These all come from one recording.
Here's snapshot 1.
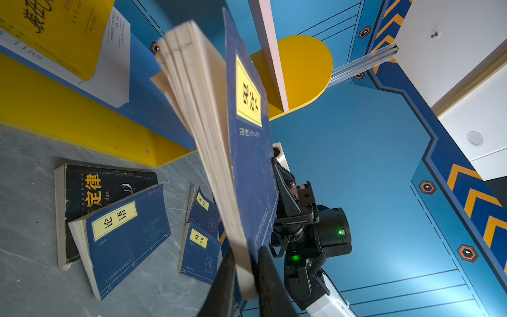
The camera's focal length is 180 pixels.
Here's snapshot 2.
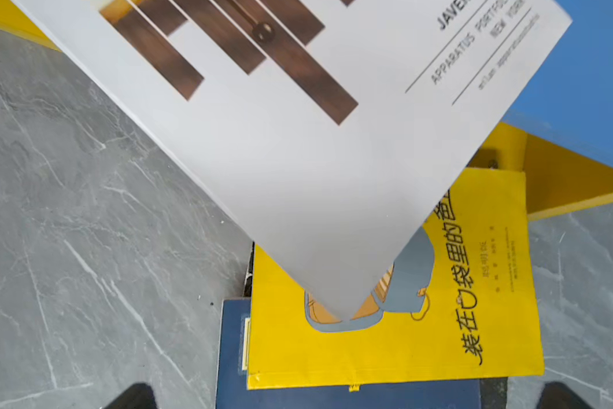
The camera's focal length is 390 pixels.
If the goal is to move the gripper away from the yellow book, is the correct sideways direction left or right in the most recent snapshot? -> left
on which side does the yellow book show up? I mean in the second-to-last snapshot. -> left
